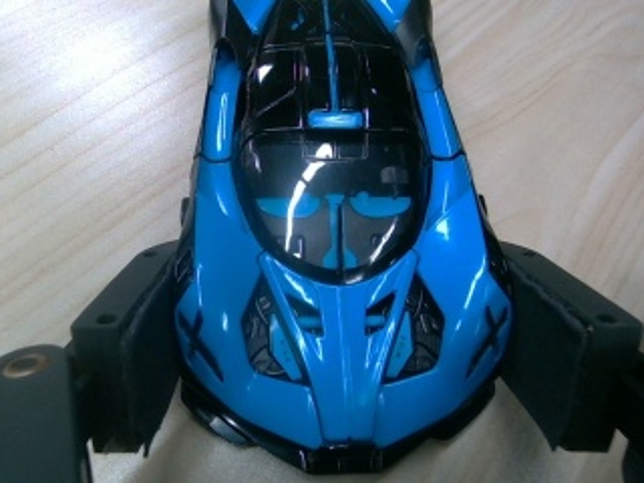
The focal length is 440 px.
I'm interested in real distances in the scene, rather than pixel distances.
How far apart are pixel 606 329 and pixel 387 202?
4.0cm

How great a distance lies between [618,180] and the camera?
13.7cm

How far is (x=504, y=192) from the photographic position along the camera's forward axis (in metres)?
0.132

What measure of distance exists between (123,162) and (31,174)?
0.090 feet

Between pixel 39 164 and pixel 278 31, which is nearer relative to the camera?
pixel 278 31

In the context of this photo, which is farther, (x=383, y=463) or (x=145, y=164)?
(x=145, y=164)

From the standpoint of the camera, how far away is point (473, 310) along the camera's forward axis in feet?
0.258

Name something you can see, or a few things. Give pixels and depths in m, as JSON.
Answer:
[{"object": "car", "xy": [339, 232], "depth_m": 0.082}]

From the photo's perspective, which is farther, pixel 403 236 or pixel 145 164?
pixel 145 164

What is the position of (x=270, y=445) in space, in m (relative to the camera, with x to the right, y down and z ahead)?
(-0.009, 0.035, 0.074)

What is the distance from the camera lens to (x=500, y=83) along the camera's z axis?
0.156 m

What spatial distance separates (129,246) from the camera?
0.377 feet

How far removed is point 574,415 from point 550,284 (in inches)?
0.81

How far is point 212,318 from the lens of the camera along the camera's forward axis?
75 millimetres

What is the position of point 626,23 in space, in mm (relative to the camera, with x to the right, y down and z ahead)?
(119, -86, 179)

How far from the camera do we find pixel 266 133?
86 mm

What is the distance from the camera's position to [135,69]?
151mm

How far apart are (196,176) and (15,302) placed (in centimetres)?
6.1
